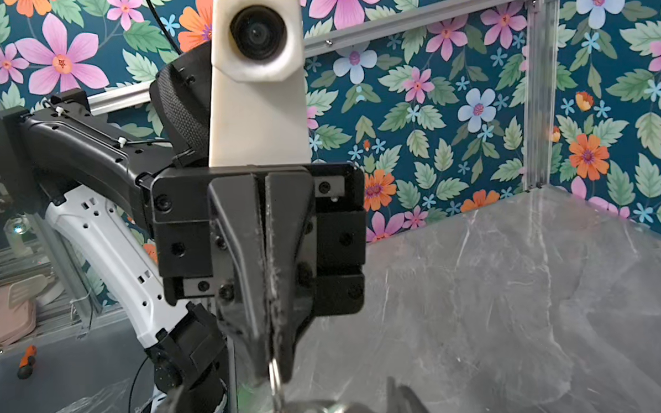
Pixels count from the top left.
Looking at this photo, what's the depth of the spot at pixel (526,70)?
A) 32.8 inches B) 65.8 inches
=> A) 32.8 inches
which of the spot at pixel (592,205) and the spot at pixel (567,377) does the camera see from farther away
A) the spot at pixel (592,205) B) the spot at pixel (567,377)
=> A) the spot at pixel (592,205)
Is the spot at pixel (69,1) less than 50 inches from the camera?
A) Yes B) No
=> A) Yes
